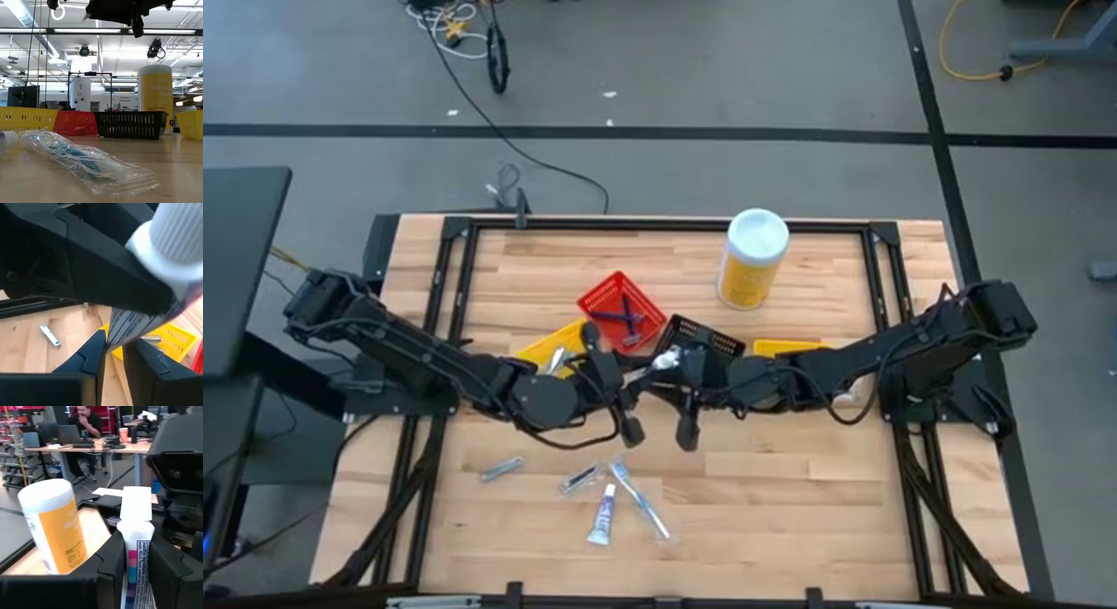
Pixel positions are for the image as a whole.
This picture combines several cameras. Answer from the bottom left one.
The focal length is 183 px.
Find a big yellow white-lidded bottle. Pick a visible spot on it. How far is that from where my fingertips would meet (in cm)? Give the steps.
Where the fingertips would meet: at (135, 541), depth ≈ 11.0 cm
Big yellow white-lidded bottle: at (52, 530), depth ≈ 36.6 cm
Ahead = object depth − fingertip depth = 36.6 − 11.0 = 25.6 cm
Right of the fingertips ≈ -14.2 cm
Down from the fingertips ≈ 2.3 cm
Straight-line distance = √(ahead² + right² + down²) = √(25.6² + (-14.2)² + 2.3²) = 29.4 cm
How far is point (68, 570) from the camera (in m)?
0.43
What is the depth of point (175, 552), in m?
0.08
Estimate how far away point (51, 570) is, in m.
0.43
